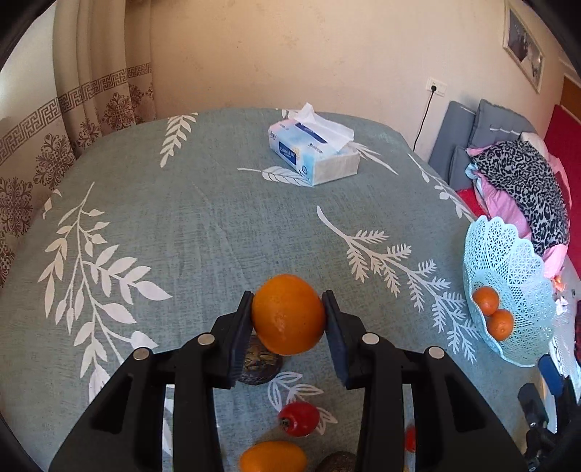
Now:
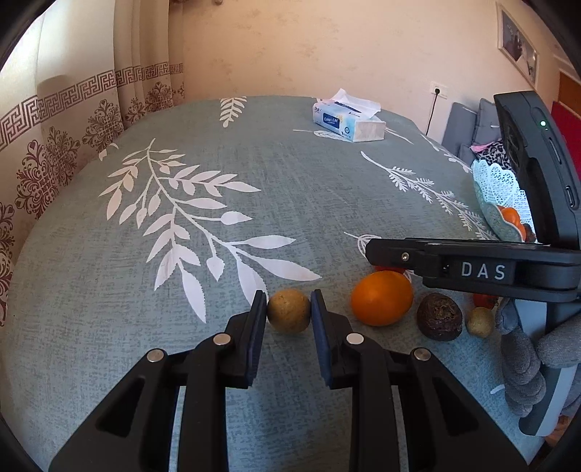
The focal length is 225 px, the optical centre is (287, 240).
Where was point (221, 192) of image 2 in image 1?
[133, 298]
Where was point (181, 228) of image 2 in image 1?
[100, 344]
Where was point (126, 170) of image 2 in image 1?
[58, 243]
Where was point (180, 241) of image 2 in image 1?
[100, 363]
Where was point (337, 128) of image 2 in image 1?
[294, 164]
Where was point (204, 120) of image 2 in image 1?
[144, 155]
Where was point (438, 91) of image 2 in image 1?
[434, 88]
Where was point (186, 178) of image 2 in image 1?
[105, 268]
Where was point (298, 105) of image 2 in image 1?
[257, 122]
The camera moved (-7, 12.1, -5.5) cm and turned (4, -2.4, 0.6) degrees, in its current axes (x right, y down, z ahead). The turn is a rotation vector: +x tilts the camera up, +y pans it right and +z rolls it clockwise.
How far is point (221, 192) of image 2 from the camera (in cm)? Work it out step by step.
In image 1: (133, 298)
Lens distortion: too large to triangulate
Estimated depth ≈ 23.1 cm
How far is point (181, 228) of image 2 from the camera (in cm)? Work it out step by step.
In image 1: (100, 344)
Lens distortion: too large to triangulate
Estimated depth ≈ 19.1 cm
